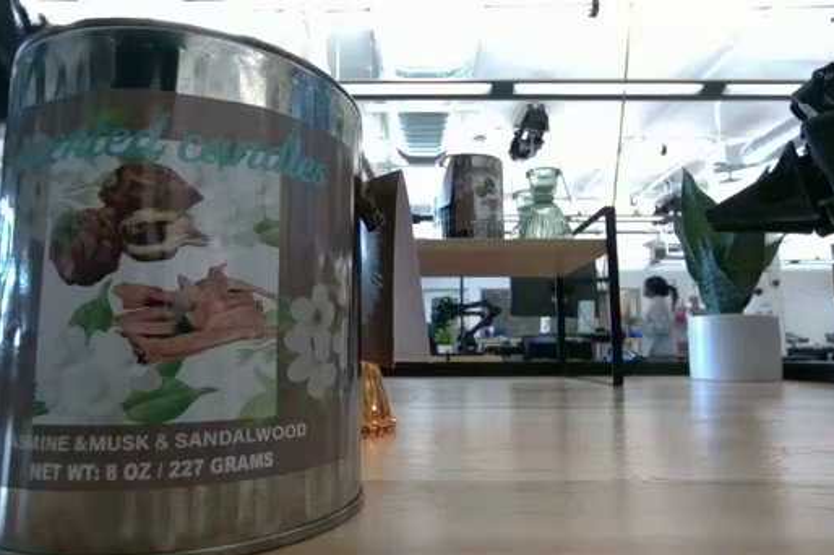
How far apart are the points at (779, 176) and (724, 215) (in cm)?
4.6
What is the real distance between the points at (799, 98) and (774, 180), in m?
0.071
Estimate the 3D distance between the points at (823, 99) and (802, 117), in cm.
5.1
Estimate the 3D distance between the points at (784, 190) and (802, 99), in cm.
7.5
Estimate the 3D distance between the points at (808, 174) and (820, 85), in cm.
7.2
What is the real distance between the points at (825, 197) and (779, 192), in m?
0.035
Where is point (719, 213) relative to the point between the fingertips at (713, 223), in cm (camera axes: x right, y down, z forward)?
-1.2, -0.4, -3.0
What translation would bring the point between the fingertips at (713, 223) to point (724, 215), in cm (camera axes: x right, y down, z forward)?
-1.0, -0.2, -3.3
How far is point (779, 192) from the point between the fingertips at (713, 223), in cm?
6.3
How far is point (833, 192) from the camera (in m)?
0.344
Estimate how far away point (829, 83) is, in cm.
38.8
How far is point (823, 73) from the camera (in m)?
0.390
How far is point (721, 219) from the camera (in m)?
0.434
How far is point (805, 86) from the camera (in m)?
0.412
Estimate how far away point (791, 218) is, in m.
0.397
